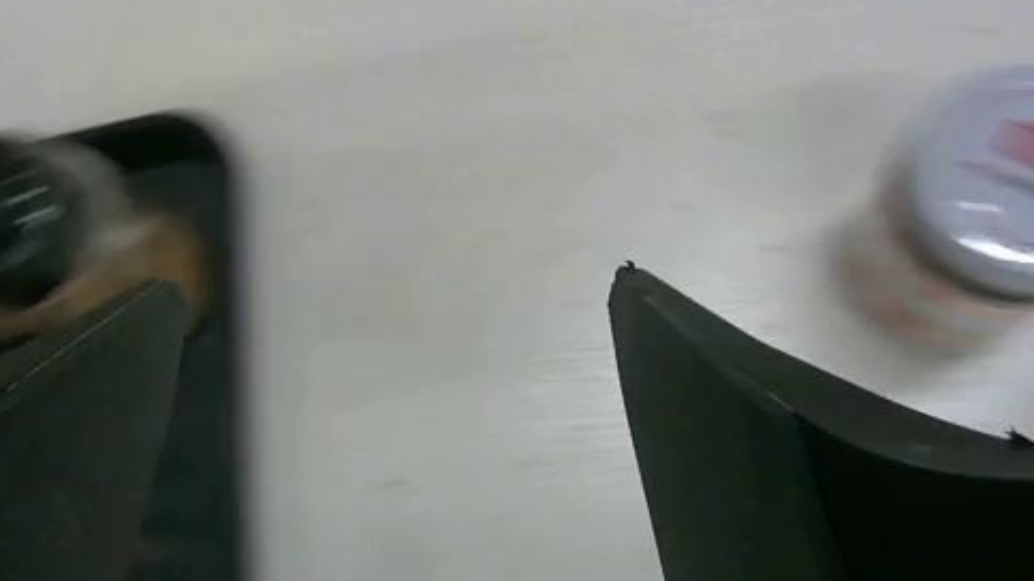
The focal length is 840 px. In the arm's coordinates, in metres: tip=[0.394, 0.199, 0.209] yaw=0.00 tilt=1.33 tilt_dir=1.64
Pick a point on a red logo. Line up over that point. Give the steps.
Red logo: pixel (1032, 144)
Going straight down, the gripper lands at: (540, 446)
Error right in the image ~ 0.146 m
Error up in the image ~ 0.056 m
Image right, in the arm's axes = (cos(yaw), sin(yaw)) = (cos(0.00), sin(0.00)) = (1.000, 0.000)
Image up, in the arm's axes = (-sin(yaw), cos(yaw)) = (0.000, 1.000)
Move = error right * image right + error up * image up = 0.146 * (1.000, 0.000) + 0.056 * (0.000, 1.000) = (0.146, 0.056) m
Goal = tip + move = (0.394, 0.199) + (0.146, 0.056) = (0.540, 0.255) m
Length of the move = sqrt(0.146**2 + 0.056**2) = 0.156 m
Lined up before moving (within 0.02 m)? 0.156 >= 0.02, so no
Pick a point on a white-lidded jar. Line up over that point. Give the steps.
White-lidded jar: pixel (981, 229)
Going straight down, the gripper lands at: (540, 446)
Error right in the image ~ 0.130 m
Error up in the image ~ 0.035 m
Image right, in the arm's axes = (cos(yaw), sin(yaw)) = (cos(0.00), sin(0.00)) = (1.000, 0.000)
Image up, in the arm's axes = (-sin(yaw), cos(yaw)) = (0.000, 1.000)
Move = error right * image right + error up * image up = 0.130 * (1.000, 0.000) + 0.035 * (0.000, 1.000) = (0.130, 0.035) m
Goal = tip + move = (0.394, 0.199) + (0.130, 0.035) = (0.524, 0.234) m
Length of the move = sqrt(0.130**2 + 0.035**2) = 0.135 m
Lined up before moving (within 0.02 m)? 0.135 >= 0.02, so no
